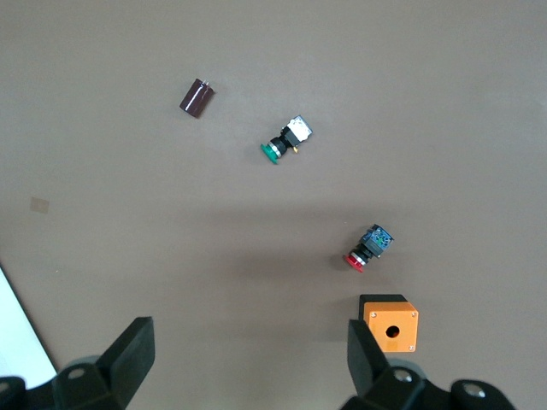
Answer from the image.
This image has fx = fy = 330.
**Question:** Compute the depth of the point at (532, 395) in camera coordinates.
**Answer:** ~60.5 centimeters

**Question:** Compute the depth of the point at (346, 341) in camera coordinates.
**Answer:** ~58.8 centimeters

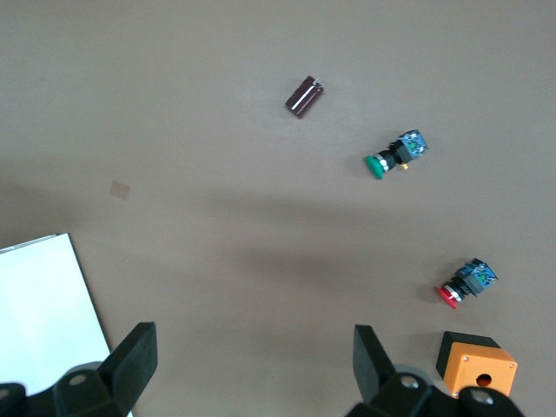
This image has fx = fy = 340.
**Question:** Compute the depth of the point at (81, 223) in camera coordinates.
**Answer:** ~54.4 centimeters

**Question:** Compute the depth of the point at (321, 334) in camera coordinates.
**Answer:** ~54.7 centimeters

